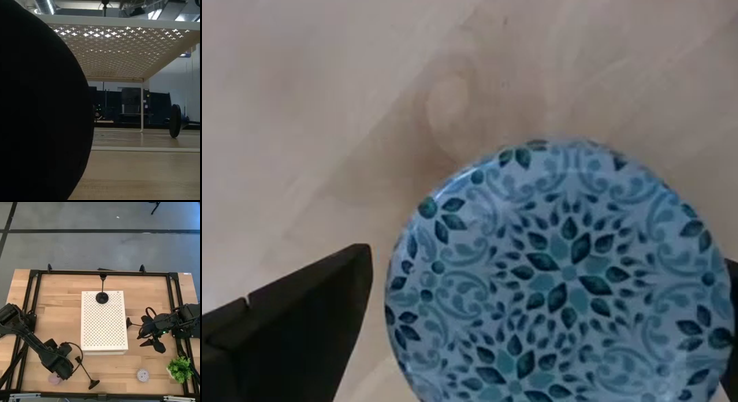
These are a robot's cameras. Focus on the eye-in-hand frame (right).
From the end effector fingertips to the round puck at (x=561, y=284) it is 2.9 cm.
